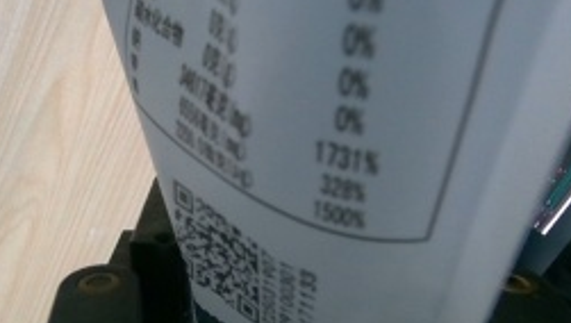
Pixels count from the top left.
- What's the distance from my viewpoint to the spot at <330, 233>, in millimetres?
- 58 mm
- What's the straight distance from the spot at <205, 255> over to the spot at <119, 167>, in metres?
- 0.275 m
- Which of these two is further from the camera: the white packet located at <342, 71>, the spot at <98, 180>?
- the spot at <98, 180>
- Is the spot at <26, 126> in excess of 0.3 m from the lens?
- no
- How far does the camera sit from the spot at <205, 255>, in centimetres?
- 7.2 cm
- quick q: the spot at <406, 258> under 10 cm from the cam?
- yes
